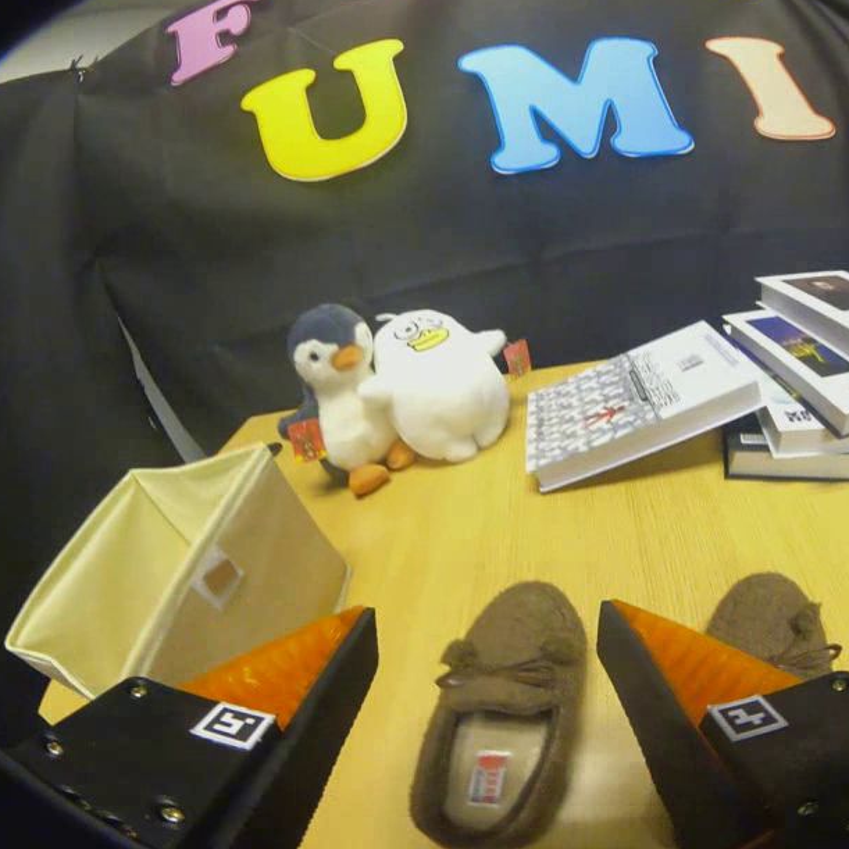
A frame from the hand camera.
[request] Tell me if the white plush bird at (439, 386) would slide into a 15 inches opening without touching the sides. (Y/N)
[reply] Y
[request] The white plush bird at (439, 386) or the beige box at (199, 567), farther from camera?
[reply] white plush bird
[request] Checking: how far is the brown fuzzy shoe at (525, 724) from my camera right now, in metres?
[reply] 0.229
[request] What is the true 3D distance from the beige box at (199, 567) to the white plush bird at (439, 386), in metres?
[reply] 0.330
